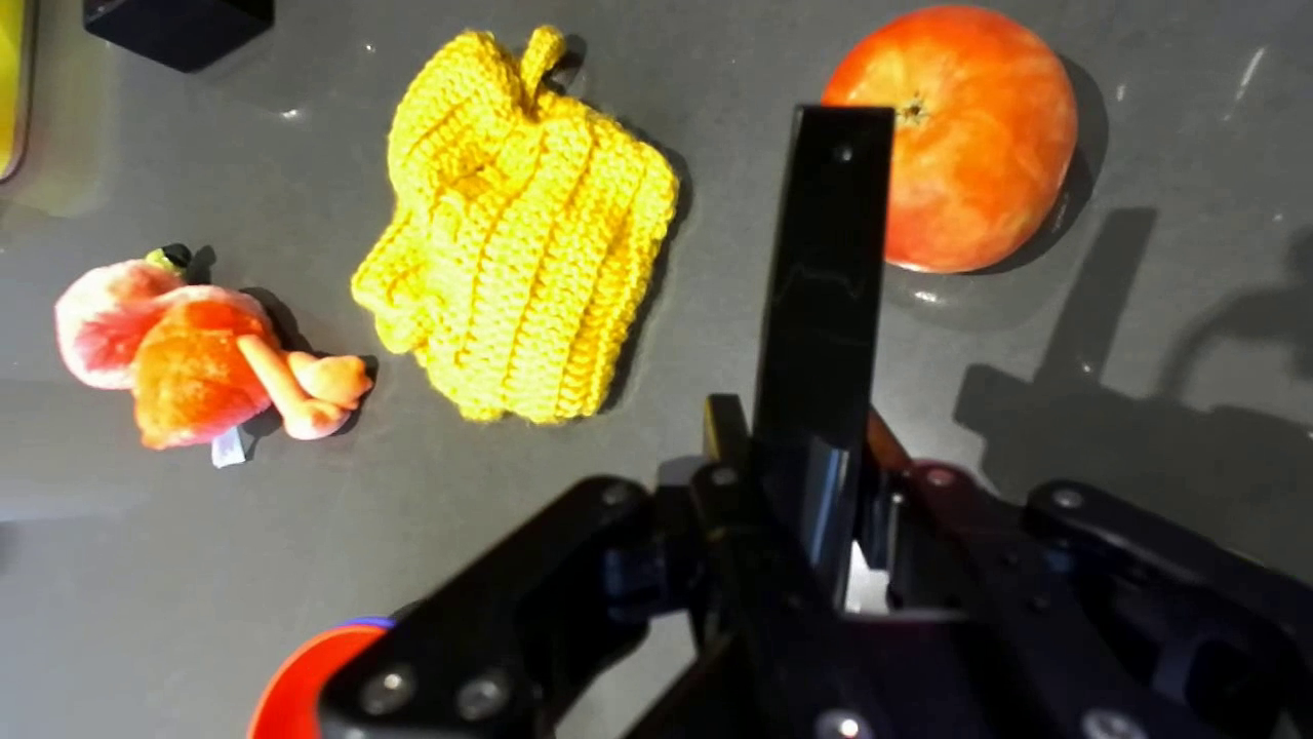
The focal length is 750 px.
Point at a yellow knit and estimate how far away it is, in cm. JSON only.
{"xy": [499, 280], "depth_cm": 34.6}
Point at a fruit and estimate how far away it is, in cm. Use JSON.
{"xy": [955, 65], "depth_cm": 22.9}
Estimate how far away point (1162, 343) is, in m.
0.268
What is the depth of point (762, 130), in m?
0.344
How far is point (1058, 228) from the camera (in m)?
0.286
